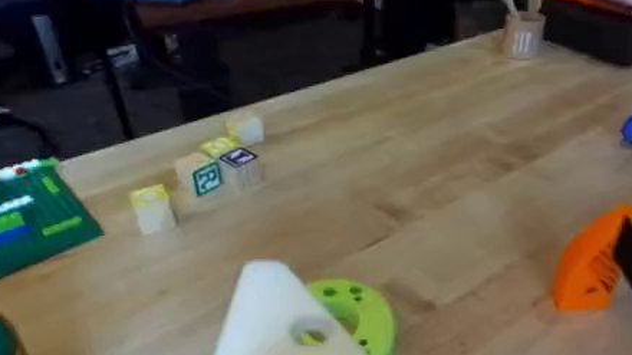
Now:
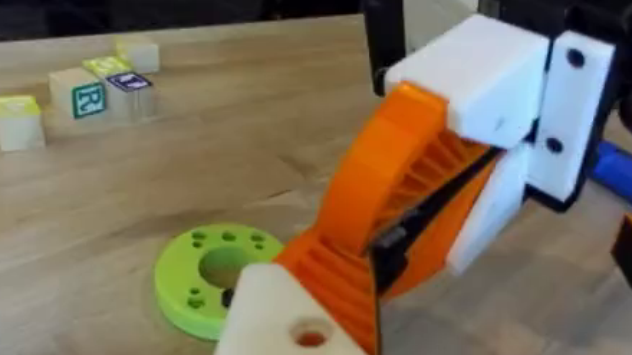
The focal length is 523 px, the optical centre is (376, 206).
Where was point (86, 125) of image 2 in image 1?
[208, 201]
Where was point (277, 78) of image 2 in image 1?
[369, 127]
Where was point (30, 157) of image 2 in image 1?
[165, 237]
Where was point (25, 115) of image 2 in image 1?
[157, 202]
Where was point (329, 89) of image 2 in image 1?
[418, 129]
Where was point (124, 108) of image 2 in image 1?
[236, 181]
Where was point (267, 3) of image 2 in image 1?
[367, 40]
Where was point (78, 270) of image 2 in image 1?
[206, 335]
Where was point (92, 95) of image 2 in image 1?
[209, 174]
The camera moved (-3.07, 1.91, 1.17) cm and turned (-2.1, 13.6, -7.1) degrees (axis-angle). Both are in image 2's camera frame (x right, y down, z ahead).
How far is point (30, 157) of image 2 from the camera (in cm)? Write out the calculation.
In image 1: (165, 237)
Lens distortion: small
Corrected for the turn = (165, 237) rotated by (2.1, -13.6, 7.1) degrees = (1, 182)
Shift in x = 1 - 30 = -29 px
Pixels from centre = 1 - 376 = -375 px
Depth = (focal length * move right - pixels from centre * move ahead) / shift = (523 * (-3.07) - (-375) * 1.17) / (-29) = (-1605.61 - (-438.75)) / (-29) = -1166.86 / (-29) = 40.2 cm
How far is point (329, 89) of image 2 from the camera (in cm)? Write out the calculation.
In image 1: (418, 129)
Lens distortion: small
Corrected for the turn = (418, 129) rotated by (2.1, -13.6, 7.1) degrees = (304, 107)
Shift in x = 304 - 329 = -25 px
Pixels from centre = 304 - 376 = -72 px
Depth = (focal length * move right - pixels from centre * move ahead) / shift = (523 * (-3.07) - (-72) * 1.17) / (-25) = (-1605.61 - (-84.24)) / (-25) = -1521.37 / (-25) = 60.9 cm
